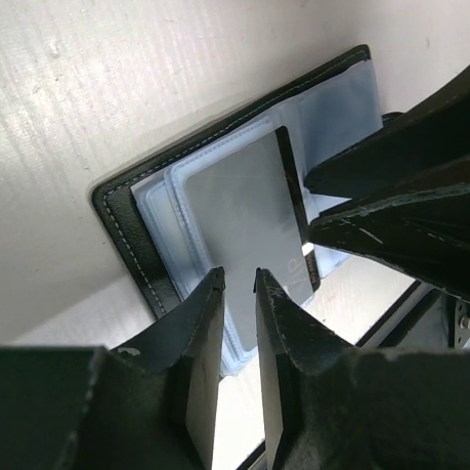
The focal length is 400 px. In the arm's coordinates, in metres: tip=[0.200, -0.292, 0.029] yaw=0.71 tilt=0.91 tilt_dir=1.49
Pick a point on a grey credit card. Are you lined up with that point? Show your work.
Grey credit card: at (239, 209)
Where the gripper would land if lowered straight down: (206, 262)
Offset right in the image: about 0.019 m
Offset up in the image: about 0.019 m
Image right, in the arm's axes = (cos(yaw), sin(yaw)) = (cos(0.71), sin(0.71)) = (0.758, 0.652)
Image up, in the arm's axes = (-sin(yaw), cos(yaw)) = (-0.652, 0.758)
Move = offset right * image right + offset up * image up = 0.019 * (0.758, 0.652) + 0.019 * (-0.652, 0.758) = (0.002, 0.027) m
New position = tip + move = (0.200, -0.292) + (0.002, 0.027) = (0.202, -0.265) m
Distance to move = sqrt(0.002^2 + 0.027^2) = 0.027 m
Lined up (within 0.02 m)? 0.027 >= 0.02, so no
